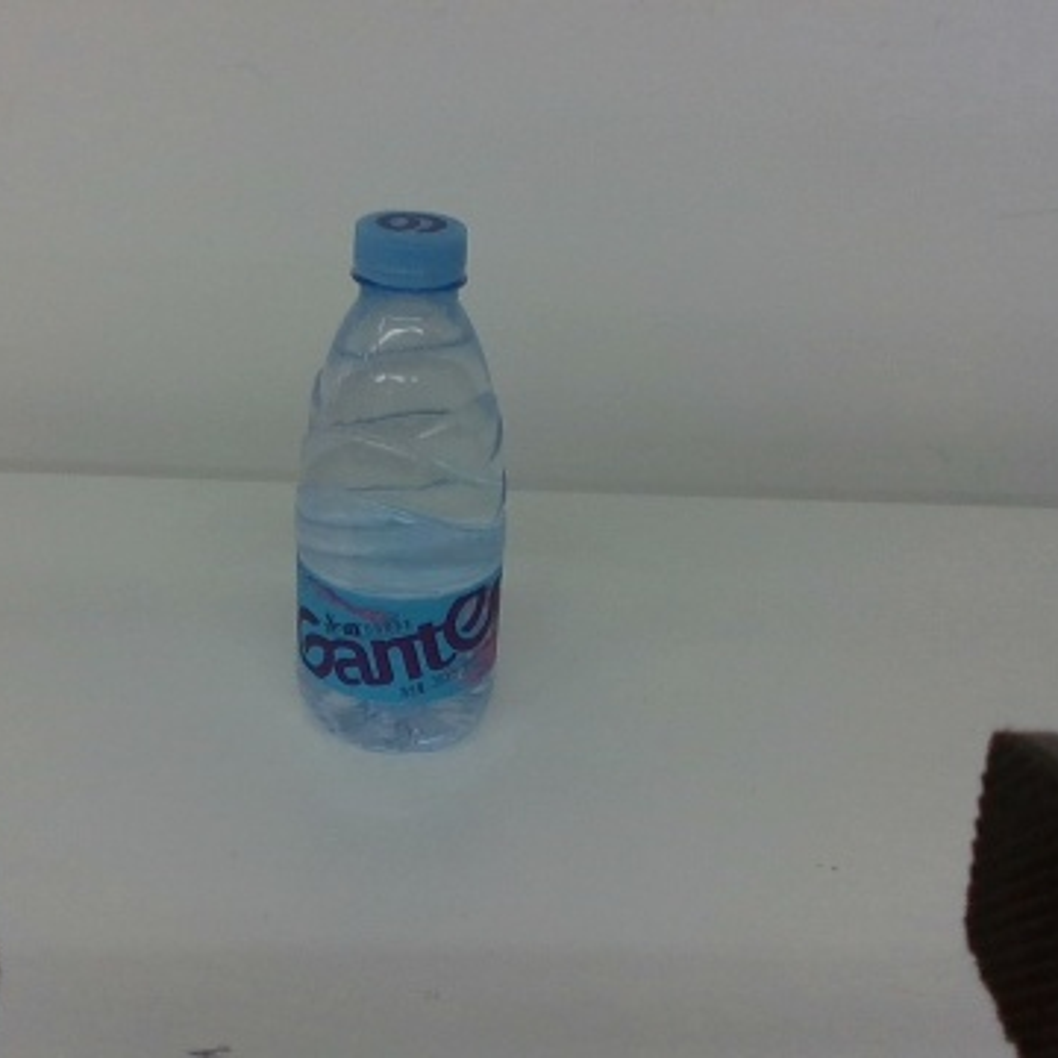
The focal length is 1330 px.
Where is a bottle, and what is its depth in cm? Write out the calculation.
Position in the image: (404, 451)
Edges: (301, 481), (504, 481)
Apparent span = 504 - 301 = 203 px
Physical span: about 6.2 cm
Depth = focal length * physical span / apparent span = 1330 * 6.2 / 203 = 40.6 cm
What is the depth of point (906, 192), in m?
0.607
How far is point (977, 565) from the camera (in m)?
0.587
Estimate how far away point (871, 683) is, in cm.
49.8
